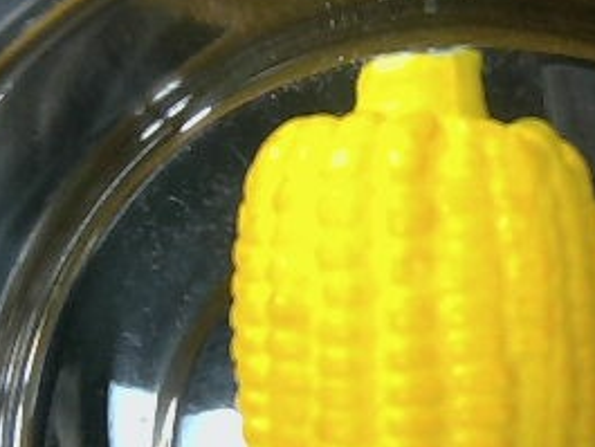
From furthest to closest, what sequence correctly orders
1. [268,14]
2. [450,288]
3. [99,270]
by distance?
[99,270] > [268,14] > [450,288]

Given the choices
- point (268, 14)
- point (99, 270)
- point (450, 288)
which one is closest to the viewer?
point (450, 288)

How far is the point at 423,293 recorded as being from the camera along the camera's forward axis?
133 mm

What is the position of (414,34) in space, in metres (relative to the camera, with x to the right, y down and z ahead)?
(0.023, -0.037, 0.203)

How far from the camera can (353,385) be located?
0.134 metres

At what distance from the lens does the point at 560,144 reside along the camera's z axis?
5.65 inches

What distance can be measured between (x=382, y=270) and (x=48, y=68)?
0.073m

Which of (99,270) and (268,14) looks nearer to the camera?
(268,14)

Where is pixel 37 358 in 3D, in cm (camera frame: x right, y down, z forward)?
(-5.5, 2.8, 22.0)

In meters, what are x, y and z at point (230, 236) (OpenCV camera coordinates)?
(-0.015, 0.003, 0.229)

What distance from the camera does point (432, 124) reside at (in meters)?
0.138

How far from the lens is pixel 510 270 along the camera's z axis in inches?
5.30

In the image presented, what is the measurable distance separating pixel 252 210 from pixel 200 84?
6.6cm

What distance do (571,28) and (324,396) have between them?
10.0 cm

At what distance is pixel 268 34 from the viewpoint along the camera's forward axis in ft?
0.653

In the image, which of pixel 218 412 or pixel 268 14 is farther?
pixel 218 412

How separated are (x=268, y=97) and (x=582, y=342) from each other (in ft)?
0.320

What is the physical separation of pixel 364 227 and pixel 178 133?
0.291 feet

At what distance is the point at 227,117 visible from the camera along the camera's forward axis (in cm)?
21.5

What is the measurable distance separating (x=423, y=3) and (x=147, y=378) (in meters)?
0.102

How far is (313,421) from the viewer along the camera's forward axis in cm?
13.7

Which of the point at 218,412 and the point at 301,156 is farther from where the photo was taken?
the point at 218,412

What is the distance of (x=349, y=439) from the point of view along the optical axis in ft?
0.440
